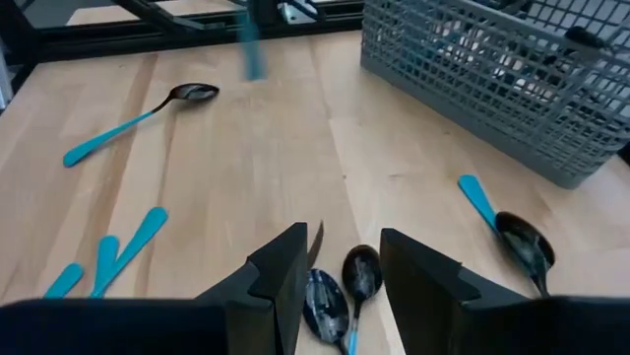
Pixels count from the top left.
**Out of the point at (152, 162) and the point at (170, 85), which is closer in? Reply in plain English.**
Of the point at (152, 162) and the point at (170, 85), the lower depth value goes to the point at (152, 162).

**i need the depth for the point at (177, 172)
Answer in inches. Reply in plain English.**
From the lens, the point at (177, 172) is about 13.6 inches away.

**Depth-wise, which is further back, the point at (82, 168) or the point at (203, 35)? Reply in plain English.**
Between the point at (82, 168) and the point at (203, 35), the object deeper in the scene is the point at (203, 35).

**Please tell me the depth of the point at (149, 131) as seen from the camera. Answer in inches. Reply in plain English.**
From the lens, the point at (149, 131) is about 15.3 inches away.

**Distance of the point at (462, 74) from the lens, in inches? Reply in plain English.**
Along the camera's viewing axis, the point at (462, 74) is 13.5 inches out.

